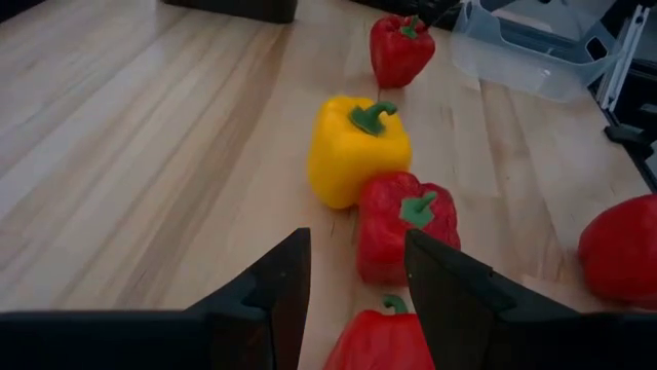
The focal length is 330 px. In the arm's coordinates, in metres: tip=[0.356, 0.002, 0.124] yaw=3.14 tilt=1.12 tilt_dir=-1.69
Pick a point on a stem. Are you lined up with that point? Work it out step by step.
Stem: at (393, 301)
Spot straight below the gripper: (301, 359)
Offset right in the image ≈ 0.046 m
Offset up in the image ≈ 0.023 m
Image right, in the arm's axes = (cos(yaw), sin(yaw)) = (cos(3.14), sin(3.14)) = (-1.000, 0.002)
Image up, in the arm's axes = (-sin(yaw), cos(yaw)) = (-0.002, -1.000)
Move = offset right · image right + offset up · image up = 0.046 · (-1.000, 0.002) + 0.023 · (-0.002, -1.000) = (-0.046, -0.023) m
Target = tip + move = (0.356, 0.002) + (-0.046, -0.023) = (0.310, -0.021) m
Distance to move = √((-0.046)² + (-0.023)²) = 0.051 m
Lined up (within 0.02 m)? 0.051 ≥ 0.02, so no
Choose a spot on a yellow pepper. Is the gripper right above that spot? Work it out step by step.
Yellow pepper: at (361, 144)
Spot straight below the gripper: (301, 359)
Offset right in the image ≈ 0.020 m
Offset up in the image ≈ 0.109 m
Image right, in the arm's axes = (cos(yaw), sin(yaw)) = (cos(3.14), sin(3.14)) = (-1.000, 0.002)
Image up, in the arm's axes = (-sin(yaw), cos(yaw)) = (-0.002, -1.000)
Move = offset right · image right + offset up · image up = 0.020 · (-1.000, 0.002) + 0.109 · (-0.002, -1.000) = (-0.020, -0.109) m
Target = tip + move = (0.356, 0.002) + (-0.020, -0.109) = (0.336, -0.107) m
Distance to move = √((-0.020)² + (-0.109)²) = 0.111 m
Lined up (within 0.02 m)? 0.111 ≥ 0.02, so no
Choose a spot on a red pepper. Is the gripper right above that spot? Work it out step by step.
Red pepper: at (402, 45)
Spot straight below the gripper: (301, 359)
Offset right in the image ≈ 0.076 m
Offset up in the image ≈ 0.283 m
Image right, in the arm's axes = (cos(yaw), sin(yaw)) = (cos(3.14), sin(3.14)) = (-1.000, 0.002)
Image up, in the arm's axes = (-sin(yaw), cos(yaw)) = (-0.002, -1.000)
Move = offset right · image right + offset up · image up = 0.076 · (-1.000, 0.002) + 0.283 · (-0.002, -1.000) = (-0.077, -0.283) m
Target = tip + move = (0.356, 0.002) + (-0.077, -0.283) = (0.279, -0.281) m
Distance to move = √((-0.077)² + (-0.283)²) = 0.293 m
Lined up (within 0.02 m)? 0.293 ≥ 0.02, so no
